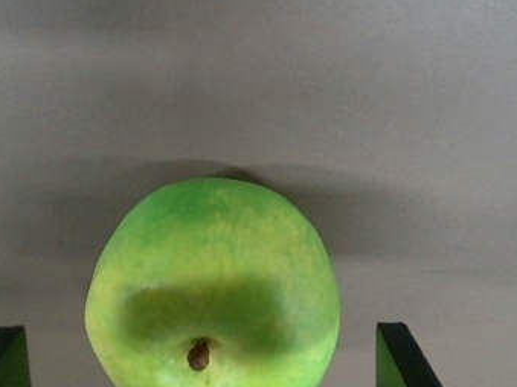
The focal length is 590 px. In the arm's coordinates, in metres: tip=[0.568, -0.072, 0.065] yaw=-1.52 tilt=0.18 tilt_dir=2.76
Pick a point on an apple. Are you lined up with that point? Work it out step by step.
Apple: pixel (211, 311)
Where the gripper would land: (204, 329)
Error right in the image ≈ 0.002 m
Error up in the image ≈ 0.006 m
Image right, in the arm's axes = (cos(yaw), sin(yaw)) = (cos(-1.52), sin(-1.52)) = (0.051, -0.999)
Image up, in the arm's axes = (-sin(yaw), cos(yaw)) = (0.999, 0.051)
Move = error right × image right + error up × image up = 0.002 × (0.051, -0.999) + 0.006 × (0.999, 0.051) = (0.006, -0.002) m
Target = tip + move = (0.568, -0.072) + (0.006, -0.002) = (0.574, -0.074) m
Distance to move = √(0.006² + (-0.002)²) = 0.006 m
Lined up (within 0.02 m)? 0.006 < 0.02, so yes
